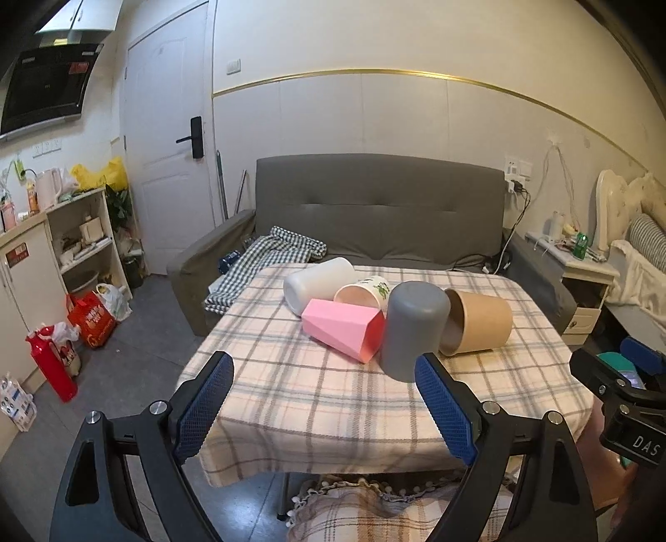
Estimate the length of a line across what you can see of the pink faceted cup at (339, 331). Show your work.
Actual span: about 6.0 cm
Opposite edges: (332, 347), (354, 304)
Span in pixels = sqrt((354 - 332)^2 + (347 - 304)^2) = 48 px
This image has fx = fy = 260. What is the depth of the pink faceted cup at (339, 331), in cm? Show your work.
Distance from the camera = focal length * actual span / span in pixels = 260 * 6.0 / 48 = 32.5 cm
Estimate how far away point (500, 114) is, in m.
0.78
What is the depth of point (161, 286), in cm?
160.4
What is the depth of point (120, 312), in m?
1.21
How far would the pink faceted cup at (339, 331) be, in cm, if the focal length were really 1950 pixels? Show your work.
Distance from the camera = focal length * actual span / span in pixels = 1950 * 6.0 / 48 = 243.8 cm
